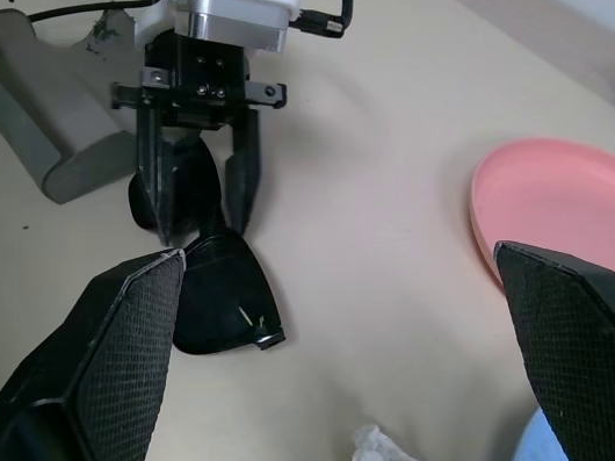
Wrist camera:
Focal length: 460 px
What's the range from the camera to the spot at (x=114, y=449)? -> I'd estimate 0.064 m.
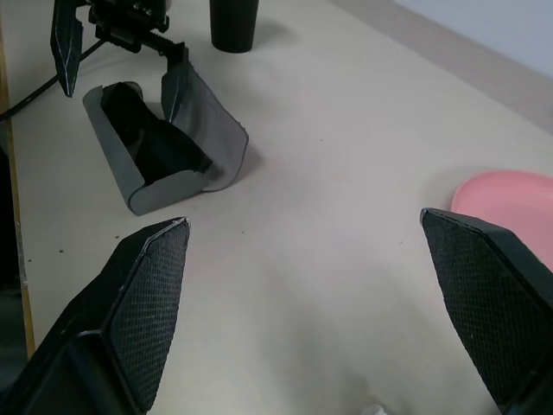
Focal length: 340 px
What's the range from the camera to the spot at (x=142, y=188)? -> I'd estimate 0.251 m.
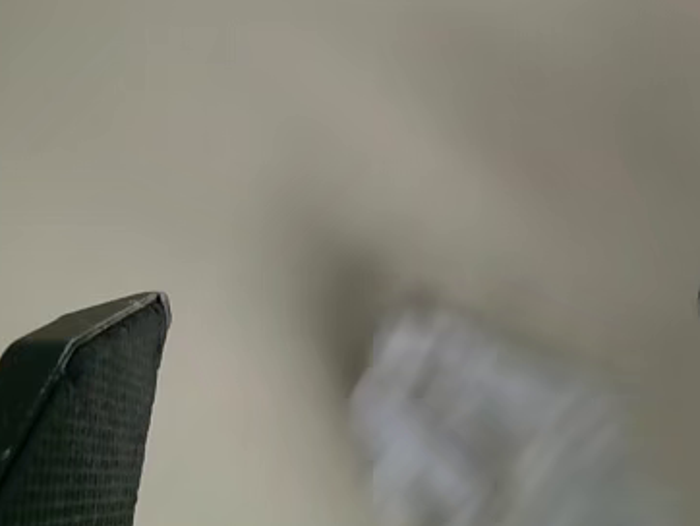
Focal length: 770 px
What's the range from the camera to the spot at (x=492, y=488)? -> I'd estimate 0.133 m.
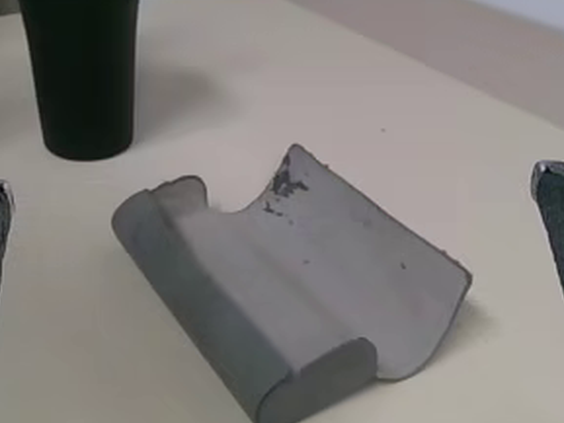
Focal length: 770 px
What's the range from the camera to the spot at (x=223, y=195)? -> I'd estimate 0.460 m.
